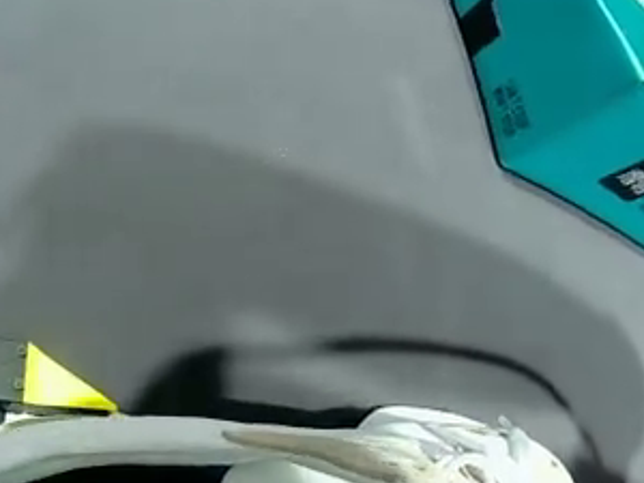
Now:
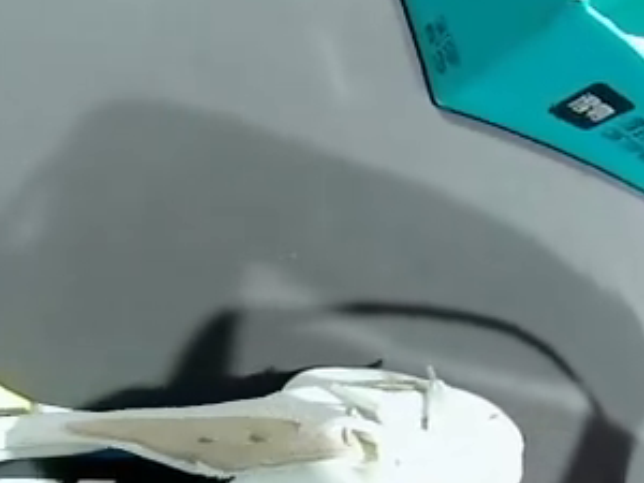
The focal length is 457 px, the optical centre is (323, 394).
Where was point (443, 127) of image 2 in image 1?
[505, 188]
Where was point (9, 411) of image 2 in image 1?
[93, 412]
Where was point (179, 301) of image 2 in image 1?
[266, 324]
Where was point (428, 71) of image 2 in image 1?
[494, 133]
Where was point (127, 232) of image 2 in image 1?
[219, 247]
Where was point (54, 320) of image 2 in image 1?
[135, 325]
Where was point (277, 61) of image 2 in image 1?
[365, 103]
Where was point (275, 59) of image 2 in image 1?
[363, 100]
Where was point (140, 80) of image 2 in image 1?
[237, 97]
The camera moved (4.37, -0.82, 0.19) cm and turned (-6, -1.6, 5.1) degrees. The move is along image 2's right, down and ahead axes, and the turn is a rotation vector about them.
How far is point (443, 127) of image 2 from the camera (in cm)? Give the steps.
Match in image 1: (505, 188)
Lens distortion: too large to triangulate
Estimated depth: about 27.3 cm
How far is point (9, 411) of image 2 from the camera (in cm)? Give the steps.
Match in image 1: (93, 412)
Lens distortion: too large to triangulate
Estimated depth: about 14.2 cm
